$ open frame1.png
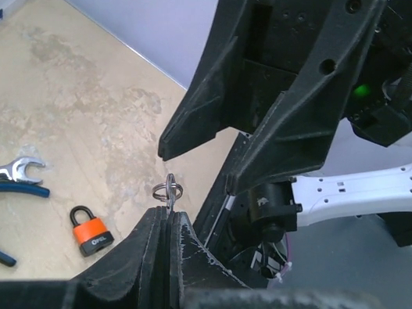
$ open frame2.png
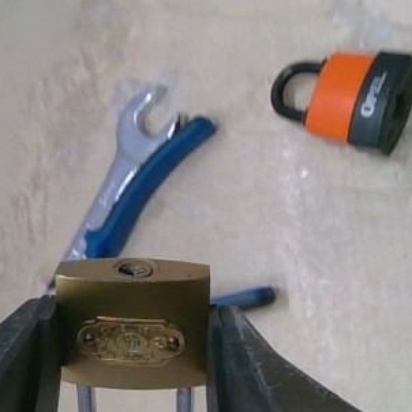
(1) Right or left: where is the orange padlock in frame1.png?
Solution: left
